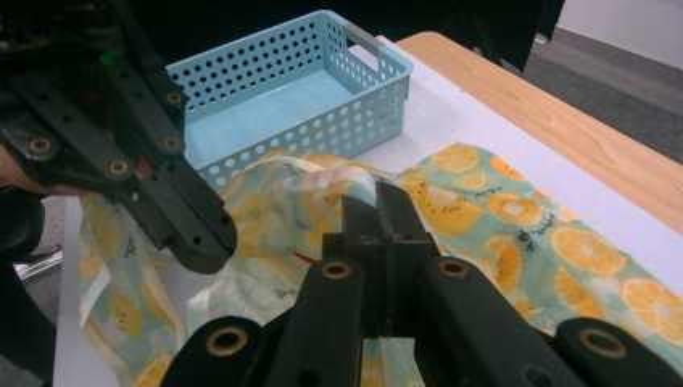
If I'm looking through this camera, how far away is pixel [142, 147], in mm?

about 140 millimeters

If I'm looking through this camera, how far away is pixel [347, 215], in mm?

about 94 millimeters

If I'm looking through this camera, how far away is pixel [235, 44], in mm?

about 449 millimeters

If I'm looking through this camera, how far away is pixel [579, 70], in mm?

about 1476 millimeters

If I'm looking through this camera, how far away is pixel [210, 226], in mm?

about 124 millimeters

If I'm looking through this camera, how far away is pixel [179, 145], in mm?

about 134 millimeters

